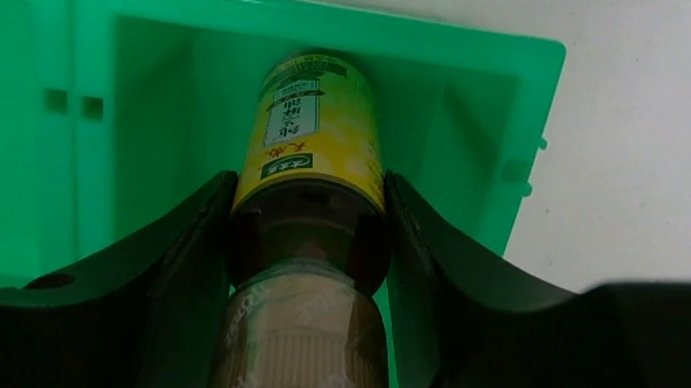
left or right from the gripper to the green tray @ (71,97)	left
the green tray @ (71,97) forward offset from the gripper tips along the tool axis (m)	0.009
gripper tip distance to the yellow-labelled sauce bottle @ (309,200) (m)	0.038
